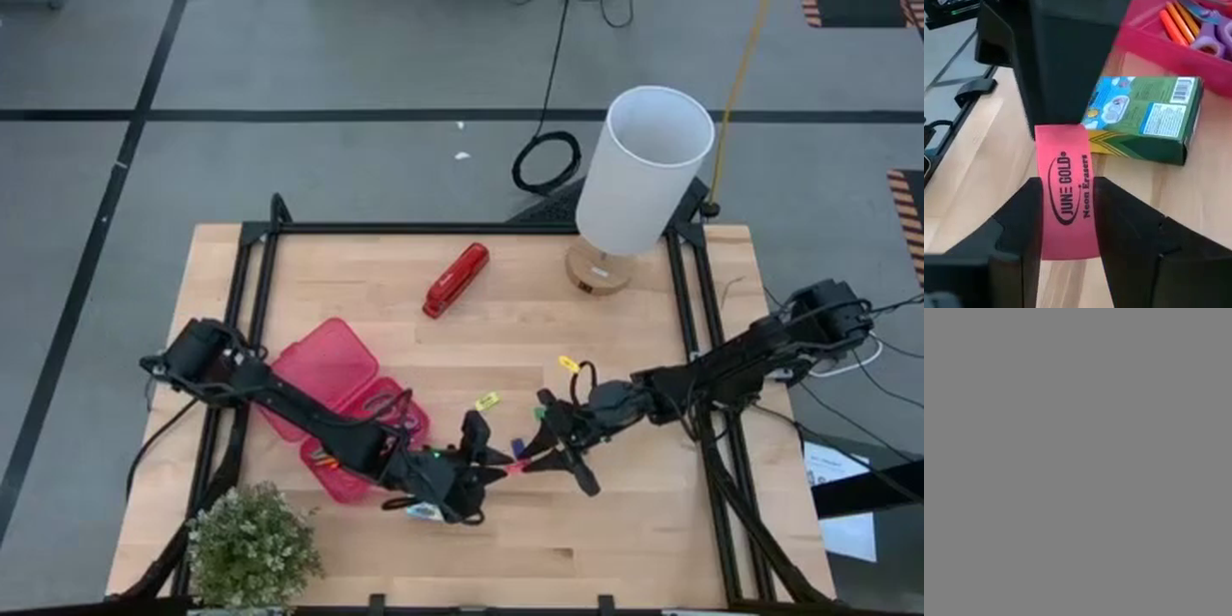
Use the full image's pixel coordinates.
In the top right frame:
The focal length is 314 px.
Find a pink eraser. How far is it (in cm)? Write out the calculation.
Position in the image: (1065, 205)
Opposite edges: (1063, 124), (1070, 258)
Apparent span = √((1070 - 1063)² + (258 - 124)²) = 134 px
Physical span ≈ 4.5 cm
Depth = focal length · physical span / apparent span = 314 · 4.5 / 134 = 10.5 cm
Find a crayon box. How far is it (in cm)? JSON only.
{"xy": [1149, 117], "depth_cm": 23.8}
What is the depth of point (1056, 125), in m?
0.114
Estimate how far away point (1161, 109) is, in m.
0.240
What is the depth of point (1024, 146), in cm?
31.0
